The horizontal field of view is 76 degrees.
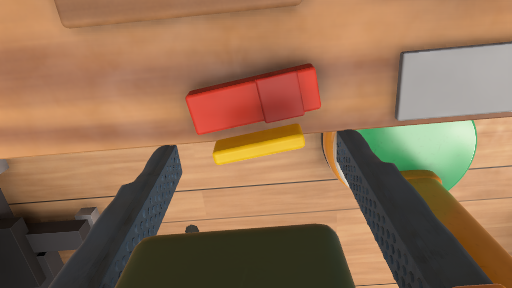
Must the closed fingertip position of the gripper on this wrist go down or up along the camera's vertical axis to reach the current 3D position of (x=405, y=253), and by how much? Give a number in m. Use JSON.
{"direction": "down", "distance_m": 0.025}

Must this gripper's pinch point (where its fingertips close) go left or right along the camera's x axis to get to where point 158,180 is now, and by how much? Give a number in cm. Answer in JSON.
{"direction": "left", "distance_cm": 4.1}

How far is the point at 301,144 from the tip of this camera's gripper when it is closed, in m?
0.039

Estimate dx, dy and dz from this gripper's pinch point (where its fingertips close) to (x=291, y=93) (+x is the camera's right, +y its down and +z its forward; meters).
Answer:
(0.024, -0.040, 0.060)

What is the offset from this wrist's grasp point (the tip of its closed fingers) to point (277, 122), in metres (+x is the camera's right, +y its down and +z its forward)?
(0.017, -0.022, 0.092)

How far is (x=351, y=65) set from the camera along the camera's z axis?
0.241 m

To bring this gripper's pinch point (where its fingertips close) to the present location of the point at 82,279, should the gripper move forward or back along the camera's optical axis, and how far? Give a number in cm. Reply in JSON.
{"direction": "back", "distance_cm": 8.3}

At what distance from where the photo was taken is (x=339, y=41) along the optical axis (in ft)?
0.769

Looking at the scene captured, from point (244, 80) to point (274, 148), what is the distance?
6.5 cm

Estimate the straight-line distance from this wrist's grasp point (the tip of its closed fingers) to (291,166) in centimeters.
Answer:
95.8

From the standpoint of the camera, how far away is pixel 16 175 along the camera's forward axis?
44.81 inches

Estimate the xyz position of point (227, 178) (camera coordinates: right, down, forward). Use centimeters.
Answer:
(-10.0, 12.1, 113.7)

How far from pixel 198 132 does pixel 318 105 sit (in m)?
0.091

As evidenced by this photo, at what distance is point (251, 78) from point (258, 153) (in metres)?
0.065

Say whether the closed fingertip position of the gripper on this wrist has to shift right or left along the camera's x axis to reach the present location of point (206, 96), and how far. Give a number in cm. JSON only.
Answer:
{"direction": "left", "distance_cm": 3.6}

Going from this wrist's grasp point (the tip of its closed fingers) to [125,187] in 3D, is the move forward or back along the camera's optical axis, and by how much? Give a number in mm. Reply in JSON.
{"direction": "back", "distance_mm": 39}

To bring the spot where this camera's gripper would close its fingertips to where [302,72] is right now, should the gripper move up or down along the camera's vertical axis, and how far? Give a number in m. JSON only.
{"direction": "up", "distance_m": 0.054}

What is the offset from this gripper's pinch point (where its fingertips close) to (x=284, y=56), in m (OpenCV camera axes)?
(0.020, -0.069, 0.070)

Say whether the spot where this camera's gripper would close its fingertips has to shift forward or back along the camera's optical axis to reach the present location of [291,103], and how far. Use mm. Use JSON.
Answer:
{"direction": "forward", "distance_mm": 63}

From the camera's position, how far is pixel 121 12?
21.1cm
